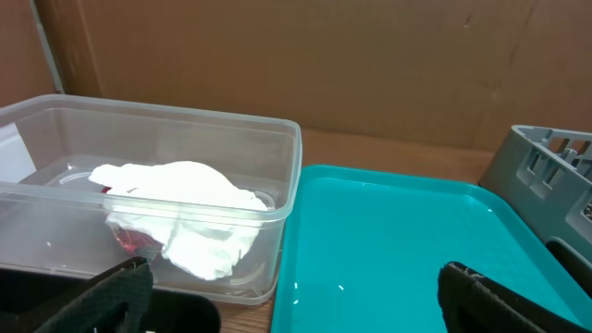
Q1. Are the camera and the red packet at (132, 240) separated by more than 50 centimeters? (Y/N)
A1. N

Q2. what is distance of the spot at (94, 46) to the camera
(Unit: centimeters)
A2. approximately 60.0 centimeters

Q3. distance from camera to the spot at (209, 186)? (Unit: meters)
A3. approximately 0.335 meters

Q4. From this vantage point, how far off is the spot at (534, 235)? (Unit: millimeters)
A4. approximately 363 millimeters

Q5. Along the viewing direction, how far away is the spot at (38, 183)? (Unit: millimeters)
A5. approximately 350 millimeters

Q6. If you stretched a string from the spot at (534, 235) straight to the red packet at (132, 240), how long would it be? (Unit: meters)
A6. approximately 0.443 meters

